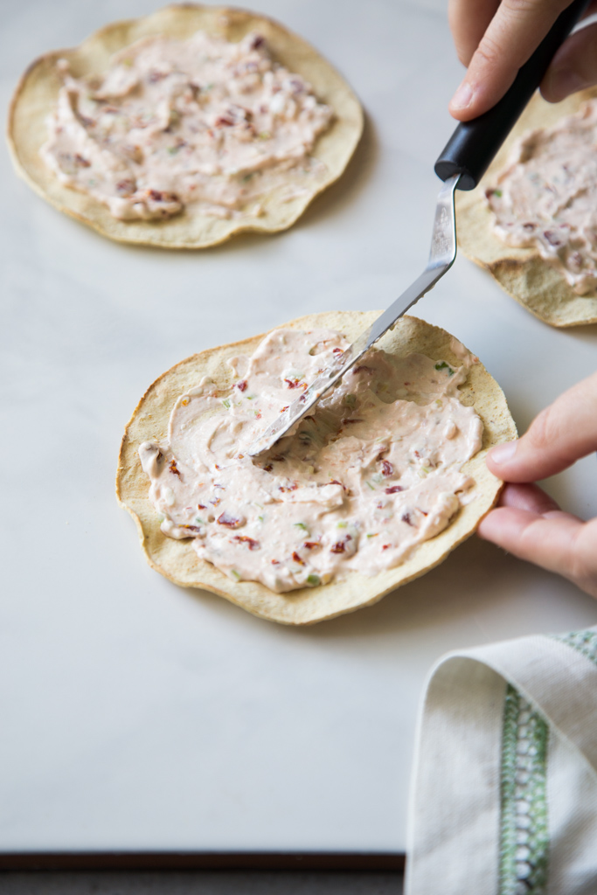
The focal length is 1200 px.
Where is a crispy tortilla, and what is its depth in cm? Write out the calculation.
Position in the image: (356, 583)
Endpoints: (133, 516), (514, 430)
Apparent size = sqrt((514 - 133)^2 + (516 - 430)^2) = 391 px
True size: about 13.0 cm
Depth = focal length * true size / apparent size = 1200 * 13.0 / 391 = 39.9 cm
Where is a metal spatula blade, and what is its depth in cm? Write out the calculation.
Position in the image: (378, 327)
Endpoints: (258, 455), (459, 176)
Apparent size = sqrt((459 - 258)^2 + (455 - 176)^2) = 344 px
True size: about 11.8 cm
Depth = focal length * true size / apparent size = 1200 * 11.8 / 344 = 41.2 cm
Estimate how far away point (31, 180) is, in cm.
49.4
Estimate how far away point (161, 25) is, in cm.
54.1
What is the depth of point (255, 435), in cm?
40.8
